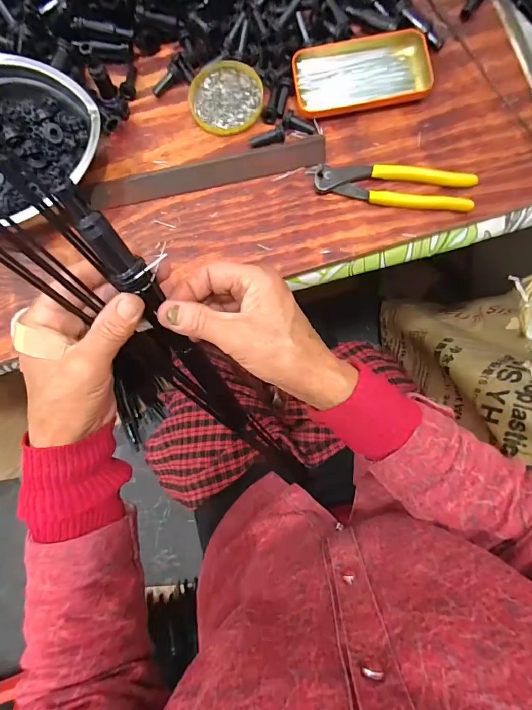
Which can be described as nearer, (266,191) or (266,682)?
(266,682)

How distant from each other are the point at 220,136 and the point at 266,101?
65mm

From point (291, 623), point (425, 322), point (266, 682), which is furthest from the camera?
point (425, 322)

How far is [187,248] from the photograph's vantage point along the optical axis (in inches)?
16.49

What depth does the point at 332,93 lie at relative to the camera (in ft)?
1.412

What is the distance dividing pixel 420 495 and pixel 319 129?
15.31 inches

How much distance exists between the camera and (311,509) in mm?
442

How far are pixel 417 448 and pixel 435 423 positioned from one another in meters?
0.025

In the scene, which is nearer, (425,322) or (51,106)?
(51,106)

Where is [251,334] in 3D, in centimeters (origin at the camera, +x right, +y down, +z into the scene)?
(-1.0, -1.4, 24.9)

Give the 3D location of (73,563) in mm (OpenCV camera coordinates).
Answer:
(-137, 149, 269)

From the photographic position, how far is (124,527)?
0.307 metres

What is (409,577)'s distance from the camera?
0.829 ft

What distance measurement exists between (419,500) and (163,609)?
3.668ft

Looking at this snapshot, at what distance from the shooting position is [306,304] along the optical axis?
3.915 feet

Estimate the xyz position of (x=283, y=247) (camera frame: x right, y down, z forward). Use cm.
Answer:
(2.0, -11.7, 41.1)

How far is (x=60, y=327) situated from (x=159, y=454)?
42.8 cm

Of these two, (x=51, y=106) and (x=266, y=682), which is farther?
(x=51, y=106)

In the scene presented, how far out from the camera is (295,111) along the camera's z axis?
0.420 metres

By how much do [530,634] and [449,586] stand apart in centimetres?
4.9

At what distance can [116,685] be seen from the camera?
0.271 metres

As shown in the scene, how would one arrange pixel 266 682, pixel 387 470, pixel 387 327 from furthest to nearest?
pixel 387 327
pixel 387 470
pixel 266 682

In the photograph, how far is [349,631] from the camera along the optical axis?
23.0 centimetres
